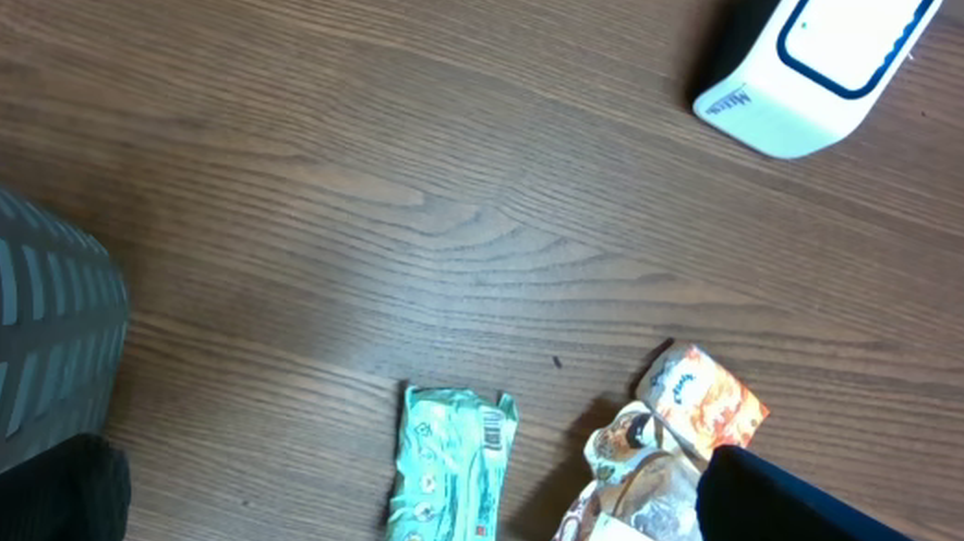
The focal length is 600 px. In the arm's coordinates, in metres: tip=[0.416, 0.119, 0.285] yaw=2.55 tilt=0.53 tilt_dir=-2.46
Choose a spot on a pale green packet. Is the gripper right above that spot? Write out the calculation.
Pale green packet: at (455, 427)
Where the gripper would land: (327, 335)
Gap right in the image ~ 0.078 m
Gap up in the image ~ -0.055 m
Image right, in the arm's axes = (cos(yaw), sin(yaw)) = (cos(2.55), sin(2.55)) = (-0.830, 0.558)
Image up, in the arm's axes = (-sin(yaw), cos(yaw)) = (-0.558, -0.830)
Move = gap right * image right + gap up * image up = 0.078 * (-0.830, 0.558) + (-0.055) * (-0.558, -0.830) = (-0.034, 0.089) m
New position = tip + move = (0.416, 0.119) + (-0.034, 0.089) = (0.382, 0.208) m
Length of the move = sqrt((-0.034)**2 + 0.089**2) = 0.095 m
Lined up (within 0.02 m)? 0.095 >= 0.02, so no
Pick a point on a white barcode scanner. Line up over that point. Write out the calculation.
White barcode scanner: at (837, 10)
Where the gripper would land: (327, 335)
Gap right in the image ~ 0.299 m
Gap up in the image ~ 0.200 m
Image right, in the arm's axes = (cos(yaw), sin(yaw)) = (cos(2.55), sin(2.55)) = (-0.830, 0.558)
Image up, in the arm's axes = (-sin(yaw), cos(yaw)) = (-0.558, -0.830)
Move = gap right * image right + gap up * image up = 0.299 * (-0.830, 0.558) + 0.200 * (-0.558, -0.830) = (-0.360, 0.001) m
New position = tip + move = (0.416, 0.119) + (-0.360, 0.001) = (0.056, 0.120) m
Length of the move = sqrt((-0.360)**2 + 0.001**2) = 0.360 m
Lined up already (within 0.02 m)? 0.360 >= 0.02, so no
